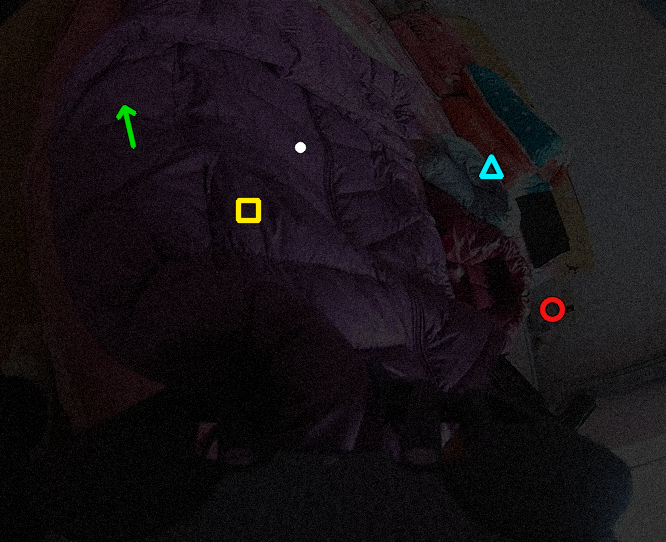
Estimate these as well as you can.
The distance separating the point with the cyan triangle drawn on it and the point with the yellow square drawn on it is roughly 132.7 centimeters.
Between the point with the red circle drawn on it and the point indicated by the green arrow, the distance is 199.0 centimeters.
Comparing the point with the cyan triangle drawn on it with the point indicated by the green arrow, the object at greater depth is the point with the cyan triangle drawn on it.
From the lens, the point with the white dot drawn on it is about 23.5 centimeters away.
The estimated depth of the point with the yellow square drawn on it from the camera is 17.5 centimeters.
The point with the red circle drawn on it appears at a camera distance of 149.3 centimeters.
